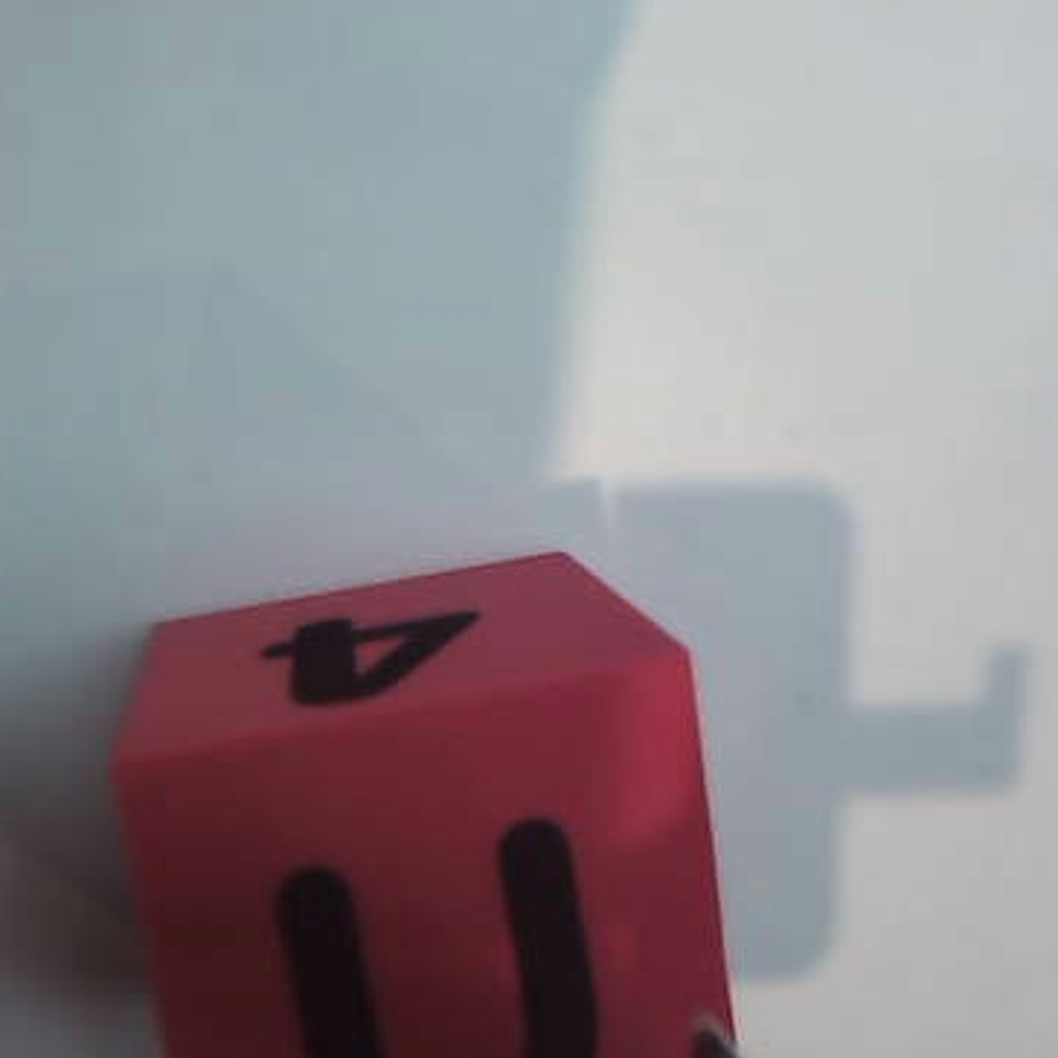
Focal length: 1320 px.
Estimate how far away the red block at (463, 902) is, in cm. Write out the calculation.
Actual size: about 5.0 cm
Edge pixels: (153, 958), (711, 859)
Apparent size = sqrt((711 - 153)^2 + (958 - 859)^2) = 567 px
Depth = focal length * actual size / apparent size = 1320 * 5.0 / 567 = 11.6 cm
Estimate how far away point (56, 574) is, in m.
0.160
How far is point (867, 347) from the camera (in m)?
0.163
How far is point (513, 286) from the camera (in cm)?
15.8
